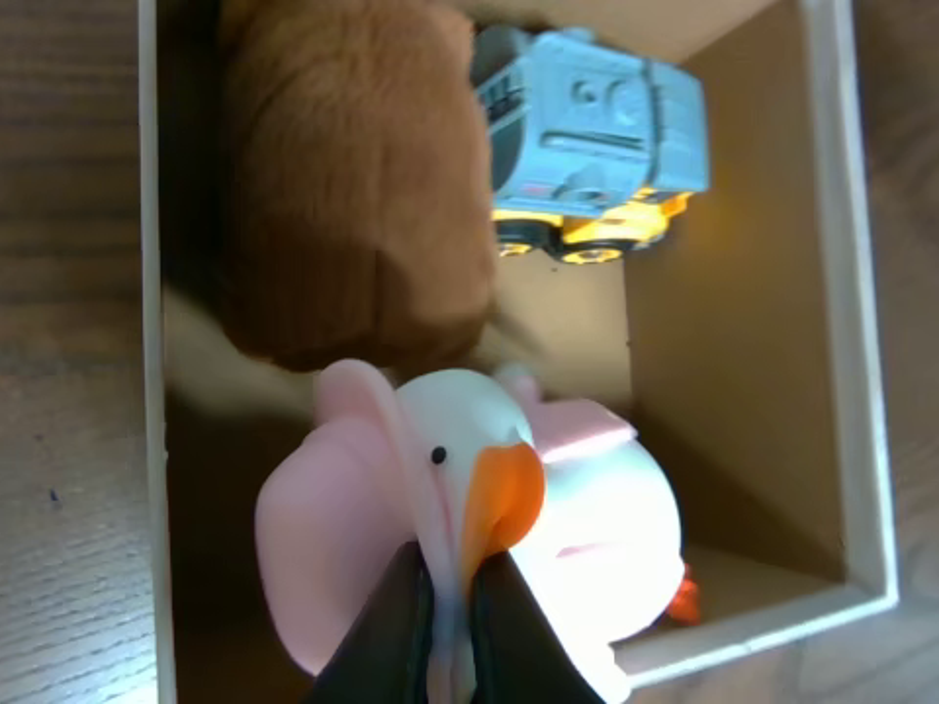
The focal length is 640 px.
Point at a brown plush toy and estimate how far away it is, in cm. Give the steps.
Position in the image: (357, 255)
Endpoints: (223, 185), (488, 185)
Apparent size = 488 - 223 = 265 px
Physical size ≈ 6.5 cm
Depth = focal length * physical size / apparent size = 640 * 6.5 / 265 = 15.7 cm
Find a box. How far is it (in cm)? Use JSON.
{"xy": [715, 333], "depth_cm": 22.6}
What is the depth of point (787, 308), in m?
0.20
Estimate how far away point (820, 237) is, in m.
0.19
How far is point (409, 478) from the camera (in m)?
0.09
